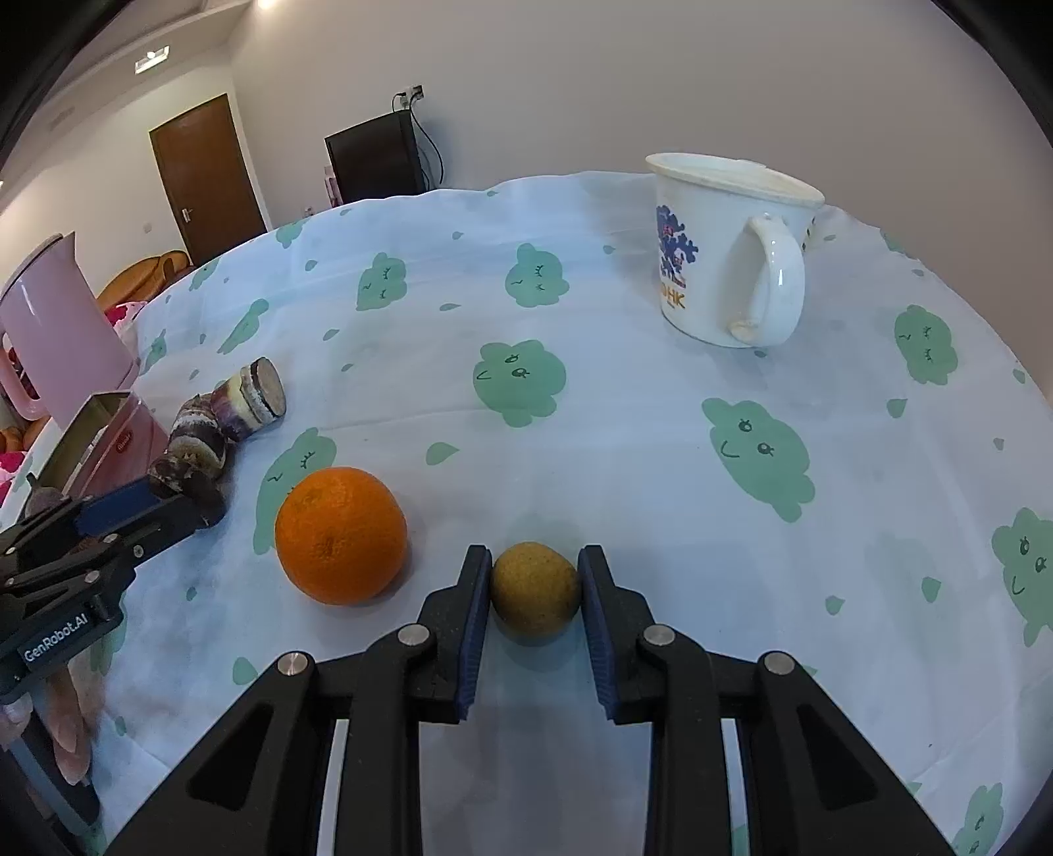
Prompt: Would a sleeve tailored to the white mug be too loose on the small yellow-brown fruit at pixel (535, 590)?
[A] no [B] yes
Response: B

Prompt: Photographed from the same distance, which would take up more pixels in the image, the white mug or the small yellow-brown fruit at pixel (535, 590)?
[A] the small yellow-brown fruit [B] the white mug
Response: B

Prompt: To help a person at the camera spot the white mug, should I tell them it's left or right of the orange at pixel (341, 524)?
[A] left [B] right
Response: B

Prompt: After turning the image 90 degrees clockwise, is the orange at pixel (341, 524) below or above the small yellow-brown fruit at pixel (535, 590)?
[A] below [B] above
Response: B

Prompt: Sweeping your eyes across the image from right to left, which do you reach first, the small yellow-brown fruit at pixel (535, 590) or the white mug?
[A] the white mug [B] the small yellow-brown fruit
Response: A

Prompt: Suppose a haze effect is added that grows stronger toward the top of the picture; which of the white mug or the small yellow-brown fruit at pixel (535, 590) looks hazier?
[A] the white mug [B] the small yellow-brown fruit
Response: A

